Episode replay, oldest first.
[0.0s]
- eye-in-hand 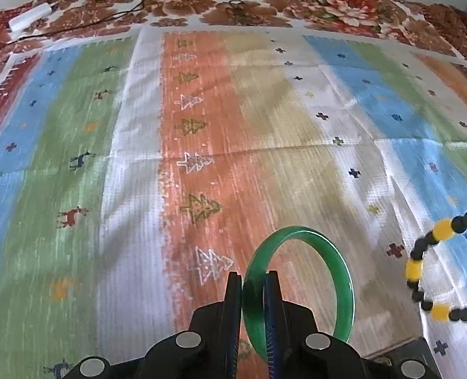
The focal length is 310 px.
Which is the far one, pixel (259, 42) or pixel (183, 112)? pixel (259, 42)
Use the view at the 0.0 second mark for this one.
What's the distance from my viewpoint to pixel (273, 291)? 10.2 centimetres
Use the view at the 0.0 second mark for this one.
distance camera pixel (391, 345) 22.1 centimetres
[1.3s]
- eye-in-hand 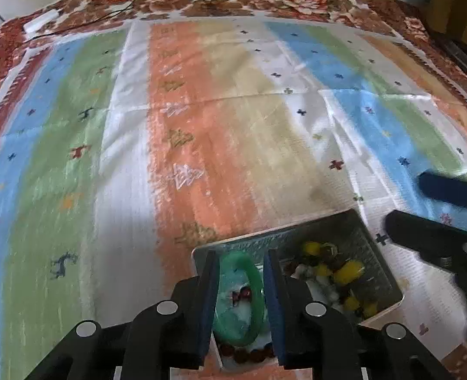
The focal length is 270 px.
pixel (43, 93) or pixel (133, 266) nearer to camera pixel (133, 266)
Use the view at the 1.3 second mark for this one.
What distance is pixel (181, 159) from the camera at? 32.0 centimetres
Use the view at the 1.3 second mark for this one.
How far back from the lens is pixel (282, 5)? 76.6 centimetres
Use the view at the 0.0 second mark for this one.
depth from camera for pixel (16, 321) 21.2 centimetres
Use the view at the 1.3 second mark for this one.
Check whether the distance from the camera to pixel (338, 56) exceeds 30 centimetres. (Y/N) Y
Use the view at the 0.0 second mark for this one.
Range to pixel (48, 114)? 41.4 centimetres
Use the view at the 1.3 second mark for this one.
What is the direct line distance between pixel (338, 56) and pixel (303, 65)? 14.4 centimetres
